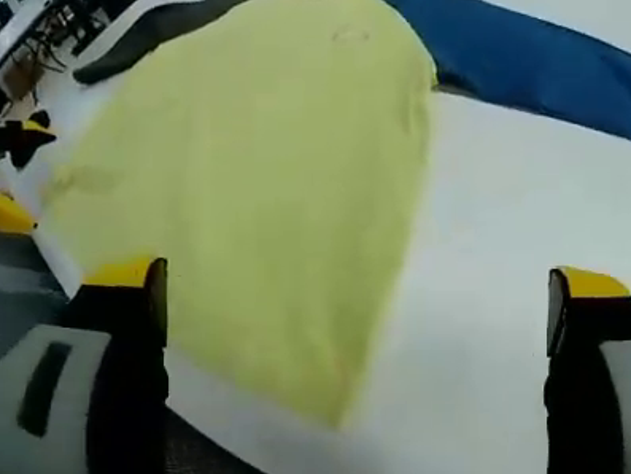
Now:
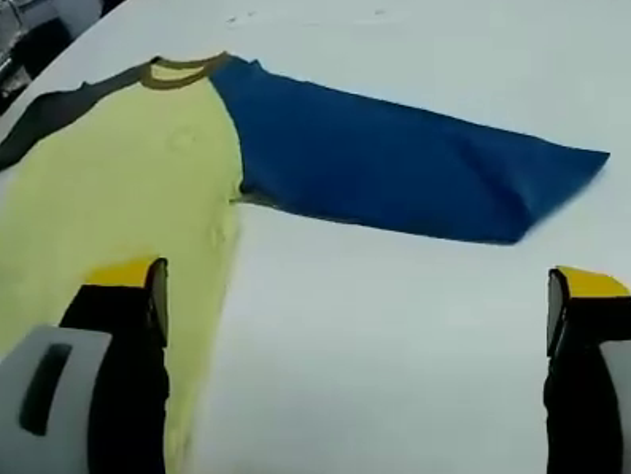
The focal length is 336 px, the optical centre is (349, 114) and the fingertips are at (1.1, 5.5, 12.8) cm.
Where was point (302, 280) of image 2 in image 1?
[507, 161]
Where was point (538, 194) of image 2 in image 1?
out of view
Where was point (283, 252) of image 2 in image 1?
[486, 135]
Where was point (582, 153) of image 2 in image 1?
out of view
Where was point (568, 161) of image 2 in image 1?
out of view
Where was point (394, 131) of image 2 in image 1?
[558, 45]
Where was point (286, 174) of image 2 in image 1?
[477, 68]
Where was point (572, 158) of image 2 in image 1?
out of view
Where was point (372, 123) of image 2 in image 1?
[539, 37]
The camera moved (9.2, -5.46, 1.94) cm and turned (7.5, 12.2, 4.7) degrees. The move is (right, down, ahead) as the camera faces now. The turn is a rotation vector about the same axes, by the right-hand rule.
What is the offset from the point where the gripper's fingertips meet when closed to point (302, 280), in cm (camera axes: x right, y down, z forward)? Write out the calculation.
Match in image 1: (507, 161)
Lens distortion: too large to triangulate
Depth by eye ≈ 19.5 cm
Right of the camera ≈ -3.0 cm
Down from the camera ≈ 10.6 cm
From the fingertips = (right, down, depth) − fingertips = (-3.0, 10.6, 19.5) − (1.1, 5.5, 12.8) = (-4.1, 5.1, 6.7) cm
Would closing now pinch that exact spot? no
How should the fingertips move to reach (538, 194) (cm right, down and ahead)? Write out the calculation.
Match in image 1: out of view, so can't triangulate
Depth by eye ≈ 21.6 cm
Right of the camera ≈ 14.0 cm
Down from the camera ≈ 5.9 cm
From the fingertips = (right, down, depth) − fingertips = (14.0, 5.9, 21.6) − (1.1, 5.5, 12.8) = (12.9, 0.4, 8.8) cm
Would closing now pinch that exact spot? no
